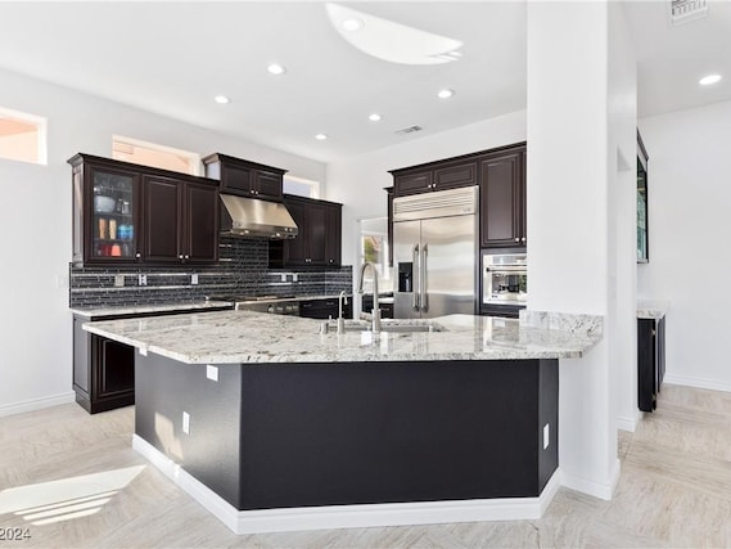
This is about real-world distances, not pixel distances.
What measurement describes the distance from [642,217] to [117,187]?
5444 mm

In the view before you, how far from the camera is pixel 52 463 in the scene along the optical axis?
2.69 m

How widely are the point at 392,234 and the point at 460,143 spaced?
1.43 m

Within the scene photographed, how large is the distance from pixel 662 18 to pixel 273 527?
3983mm

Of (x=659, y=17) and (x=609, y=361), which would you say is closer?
(x=609, y=361)

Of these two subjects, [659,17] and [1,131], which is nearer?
[659,17]

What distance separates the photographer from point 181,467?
93.5 inches

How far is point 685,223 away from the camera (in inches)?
173

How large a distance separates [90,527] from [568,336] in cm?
259

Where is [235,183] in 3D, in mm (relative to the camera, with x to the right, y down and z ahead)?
(-1547, -1089, 4911)

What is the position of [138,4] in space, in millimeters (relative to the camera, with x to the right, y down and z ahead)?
(-1511, -1795, 2742)

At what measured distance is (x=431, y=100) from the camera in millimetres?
4303

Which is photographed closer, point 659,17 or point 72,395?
point 659,17

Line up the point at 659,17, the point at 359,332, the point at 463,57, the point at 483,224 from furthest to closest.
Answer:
the point at 483,224
the point at 463,57
the point at 659,17
the point at 359,332

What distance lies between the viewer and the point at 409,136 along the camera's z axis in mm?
5476

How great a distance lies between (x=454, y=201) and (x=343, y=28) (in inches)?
83.4

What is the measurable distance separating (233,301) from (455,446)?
3333mm

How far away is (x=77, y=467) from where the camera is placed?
8.62 ft

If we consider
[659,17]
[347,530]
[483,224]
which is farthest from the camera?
[483,224]

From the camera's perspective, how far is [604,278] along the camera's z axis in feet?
7.34

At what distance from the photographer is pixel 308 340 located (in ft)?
6.67

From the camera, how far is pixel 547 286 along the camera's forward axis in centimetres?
246

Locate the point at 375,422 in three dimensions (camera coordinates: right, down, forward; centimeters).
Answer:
(5, 71, 198)
